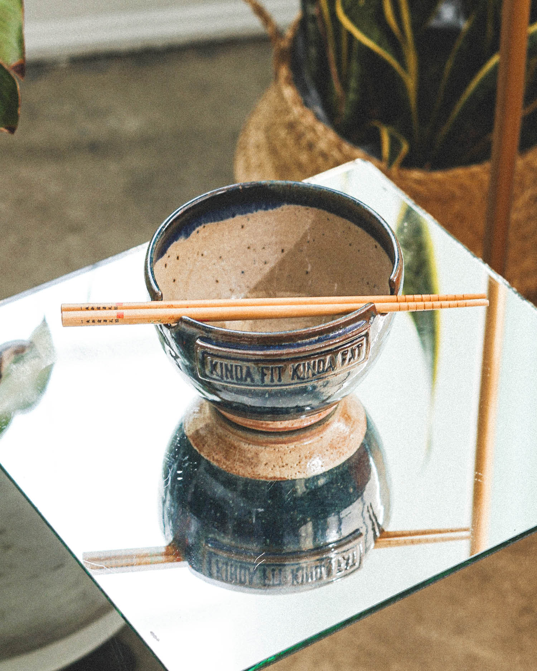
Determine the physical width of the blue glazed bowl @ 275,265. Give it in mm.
141 mm
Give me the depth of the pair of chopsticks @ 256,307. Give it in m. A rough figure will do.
0.72 m
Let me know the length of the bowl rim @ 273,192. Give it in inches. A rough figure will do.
5 in
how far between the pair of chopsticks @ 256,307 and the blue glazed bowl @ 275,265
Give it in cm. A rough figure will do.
12 cm
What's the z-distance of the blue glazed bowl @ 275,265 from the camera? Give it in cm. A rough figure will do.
84 cm
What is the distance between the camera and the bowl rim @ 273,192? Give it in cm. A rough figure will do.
80 cm
